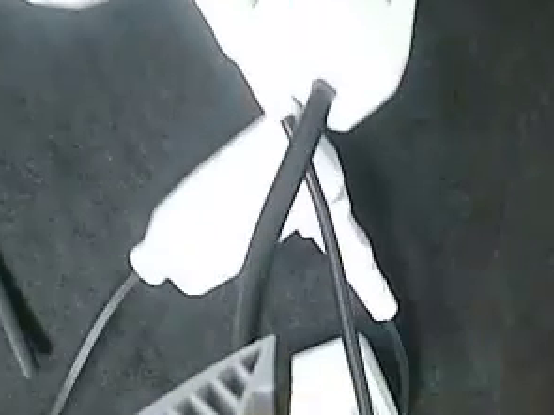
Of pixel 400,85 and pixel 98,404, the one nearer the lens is pixel 400,85.
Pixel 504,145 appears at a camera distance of 8.9 inches.
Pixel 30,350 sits 10.1 inches from the camera.
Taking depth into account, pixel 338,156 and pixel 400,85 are 1.0 inches apart.
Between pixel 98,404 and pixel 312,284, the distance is 3.0 inches.
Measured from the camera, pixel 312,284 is 9.5 inches away.
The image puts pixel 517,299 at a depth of 9.4 inches.
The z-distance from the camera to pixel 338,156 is 9.1 inches.
